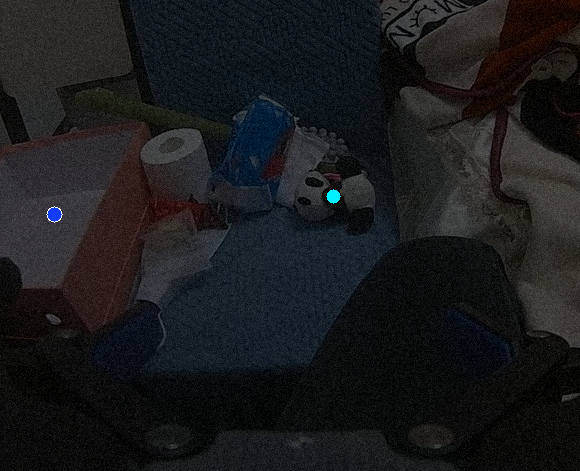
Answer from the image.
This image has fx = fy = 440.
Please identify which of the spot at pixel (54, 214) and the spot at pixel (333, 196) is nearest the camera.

spot at pixel (333, 196)

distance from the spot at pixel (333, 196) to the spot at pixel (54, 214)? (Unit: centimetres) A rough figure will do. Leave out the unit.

49

